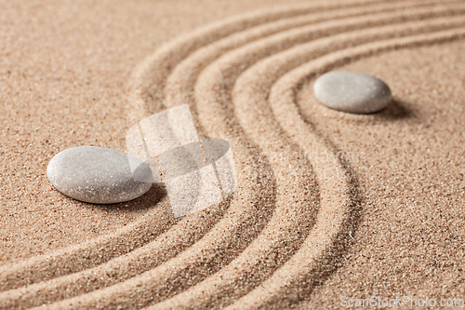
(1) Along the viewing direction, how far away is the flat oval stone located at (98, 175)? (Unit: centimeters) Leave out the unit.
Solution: 28.1
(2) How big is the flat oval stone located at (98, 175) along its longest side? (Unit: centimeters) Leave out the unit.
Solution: 4.4
